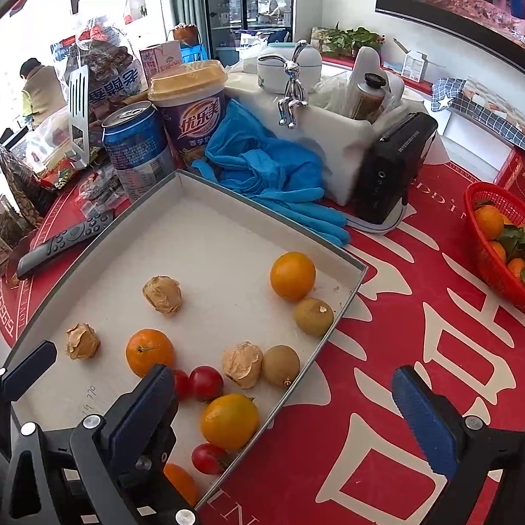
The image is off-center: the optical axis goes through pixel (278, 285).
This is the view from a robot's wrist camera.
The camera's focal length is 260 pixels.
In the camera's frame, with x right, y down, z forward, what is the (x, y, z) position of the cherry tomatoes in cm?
-4.7, 5.8, 15.2
